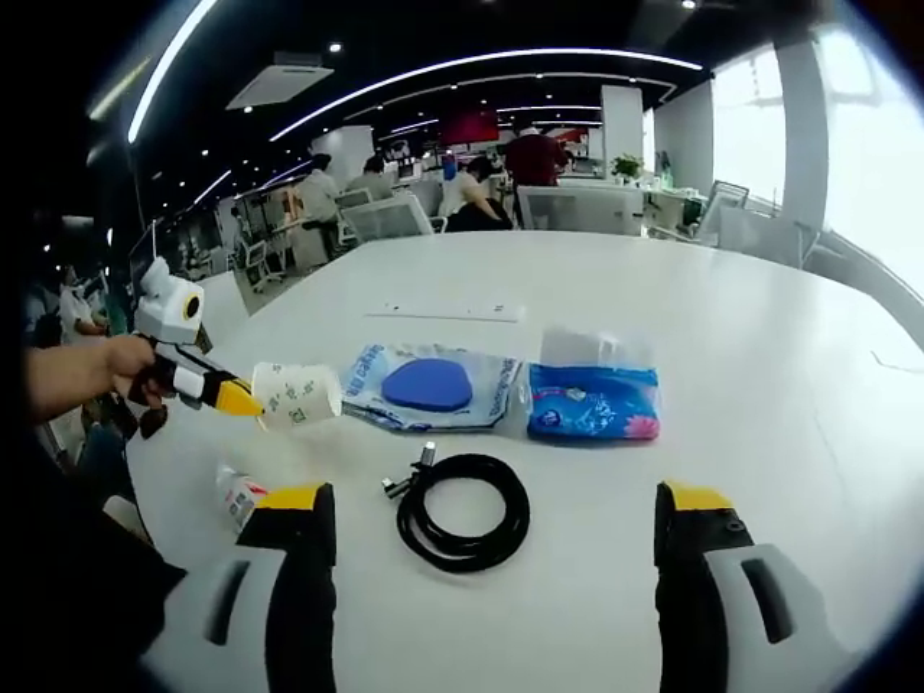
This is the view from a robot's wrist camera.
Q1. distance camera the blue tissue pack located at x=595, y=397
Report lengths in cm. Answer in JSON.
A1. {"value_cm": 29.6}

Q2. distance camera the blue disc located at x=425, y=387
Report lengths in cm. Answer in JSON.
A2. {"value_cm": 35.6}

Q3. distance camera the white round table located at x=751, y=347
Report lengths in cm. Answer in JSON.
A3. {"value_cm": 37.3}

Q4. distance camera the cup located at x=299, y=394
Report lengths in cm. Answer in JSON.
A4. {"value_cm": 24.1}

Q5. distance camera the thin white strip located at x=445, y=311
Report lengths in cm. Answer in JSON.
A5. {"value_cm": 54.8}

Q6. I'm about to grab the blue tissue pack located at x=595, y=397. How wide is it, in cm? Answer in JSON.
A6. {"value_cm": 7.5}

